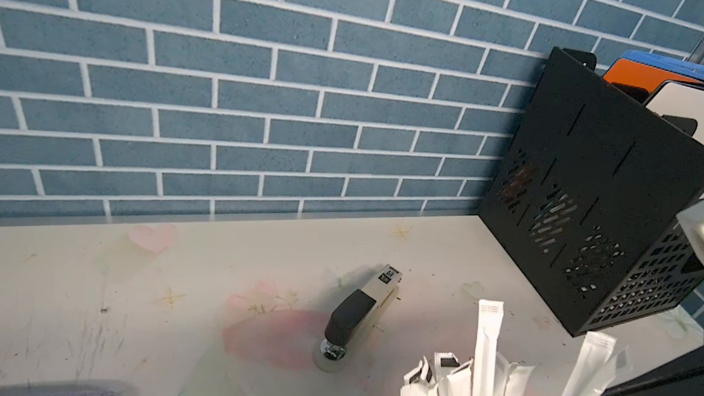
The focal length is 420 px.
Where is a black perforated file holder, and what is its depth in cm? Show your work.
Position in the image: (599, 175)
Opposite edges: (557, 317), (652, 113)
Apparent size = √((652 - 557)² + (317 - 113)²) = 225 px
True size ≈ 27.4 cm
Depth = focal length · true size / apparent size = 420 · 27.4 / 225 = 51.1 cm
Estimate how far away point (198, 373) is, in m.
0.404
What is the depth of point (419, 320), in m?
0.534
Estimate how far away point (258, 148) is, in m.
0.538
